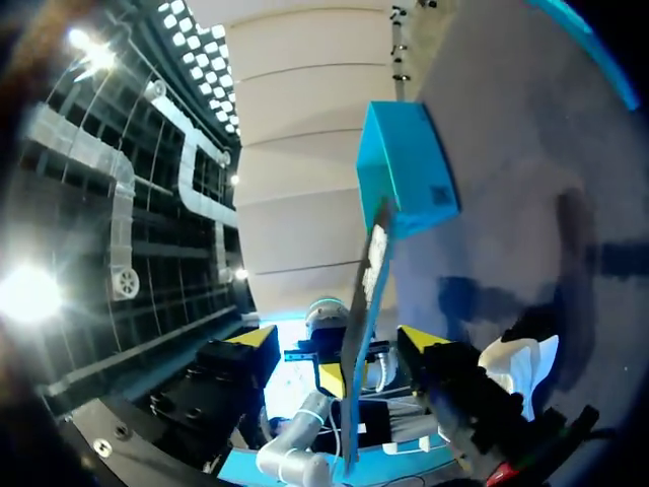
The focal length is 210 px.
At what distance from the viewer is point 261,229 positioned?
1879 millimetres

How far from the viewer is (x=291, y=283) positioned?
1.99 metres

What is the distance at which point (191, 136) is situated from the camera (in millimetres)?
3884

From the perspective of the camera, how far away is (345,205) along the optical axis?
1.88m

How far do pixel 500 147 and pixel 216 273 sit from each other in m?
6.43

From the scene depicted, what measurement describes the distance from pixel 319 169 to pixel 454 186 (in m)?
1.69

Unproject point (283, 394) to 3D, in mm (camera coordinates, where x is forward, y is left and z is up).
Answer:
(1582, 505, -1318)

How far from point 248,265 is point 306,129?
1.53m

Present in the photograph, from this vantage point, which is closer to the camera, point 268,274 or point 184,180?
point 268,274

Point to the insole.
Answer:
(364, 305)

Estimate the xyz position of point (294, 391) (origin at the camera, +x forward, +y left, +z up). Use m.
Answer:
(1.604, 0.401, -1.282)

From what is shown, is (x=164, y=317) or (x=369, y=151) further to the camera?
(x=164, y=317)

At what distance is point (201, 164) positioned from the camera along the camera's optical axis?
14.965 ft

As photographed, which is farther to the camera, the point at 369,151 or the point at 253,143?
the point at 253,143

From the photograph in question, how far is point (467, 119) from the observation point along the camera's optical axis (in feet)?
0.94

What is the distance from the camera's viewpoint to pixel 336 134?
2.06m

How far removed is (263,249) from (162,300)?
3.56 m

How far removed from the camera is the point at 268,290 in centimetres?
199.0

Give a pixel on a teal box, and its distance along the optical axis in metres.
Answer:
(406, 167), 0.397 metres
